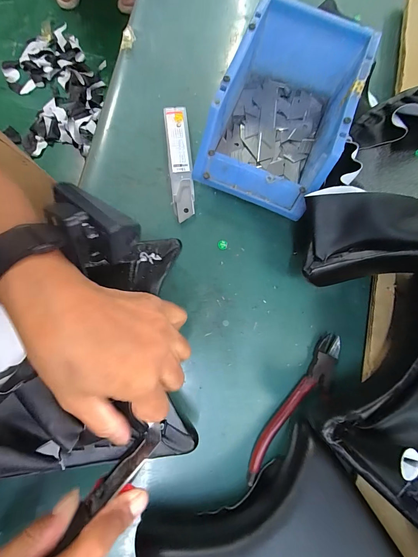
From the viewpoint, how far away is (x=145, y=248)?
9.31 inches

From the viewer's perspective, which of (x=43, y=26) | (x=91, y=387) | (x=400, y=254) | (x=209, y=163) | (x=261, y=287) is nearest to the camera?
(x=91, y=387)

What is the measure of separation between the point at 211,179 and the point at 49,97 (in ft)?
3.848

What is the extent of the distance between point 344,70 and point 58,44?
1.309m

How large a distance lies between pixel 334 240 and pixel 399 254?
4.6 centimetres

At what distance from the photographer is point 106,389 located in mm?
153

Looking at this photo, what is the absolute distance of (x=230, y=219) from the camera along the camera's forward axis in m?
0.296

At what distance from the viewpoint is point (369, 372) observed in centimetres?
27.4

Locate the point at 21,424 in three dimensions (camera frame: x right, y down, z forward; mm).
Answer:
(-134, 104, 188)

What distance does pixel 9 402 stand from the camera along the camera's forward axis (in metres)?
0.187

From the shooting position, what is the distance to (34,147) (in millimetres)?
1015

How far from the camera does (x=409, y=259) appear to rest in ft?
0.739

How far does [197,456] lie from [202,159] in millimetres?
277

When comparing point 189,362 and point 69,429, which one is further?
point 189,362

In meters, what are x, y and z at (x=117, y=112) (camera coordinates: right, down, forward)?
(-0.103, -0.188, 0.299)

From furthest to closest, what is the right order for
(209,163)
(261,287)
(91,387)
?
(261,287) → (209,163) → (91,387)

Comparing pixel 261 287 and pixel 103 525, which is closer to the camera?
pixel 103 525

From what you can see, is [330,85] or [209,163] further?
[330,85]

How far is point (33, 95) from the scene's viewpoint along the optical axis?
103.6 centimetres

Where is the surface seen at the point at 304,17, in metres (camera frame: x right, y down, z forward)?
(0.092, -0.253, 0.268)

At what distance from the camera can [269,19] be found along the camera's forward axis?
269mm

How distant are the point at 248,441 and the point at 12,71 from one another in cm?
148.7

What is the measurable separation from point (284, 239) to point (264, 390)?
0.157 meters
